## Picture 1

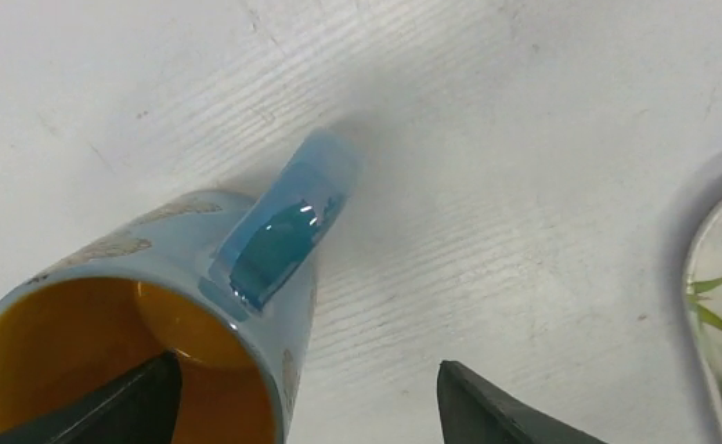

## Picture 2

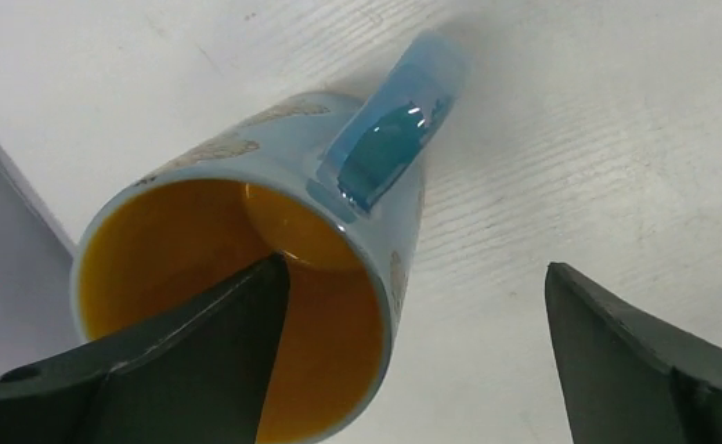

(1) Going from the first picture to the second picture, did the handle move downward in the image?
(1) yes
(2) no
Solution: 2
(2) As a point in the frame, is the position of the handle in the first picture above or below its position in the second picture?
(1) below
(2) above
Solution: 1
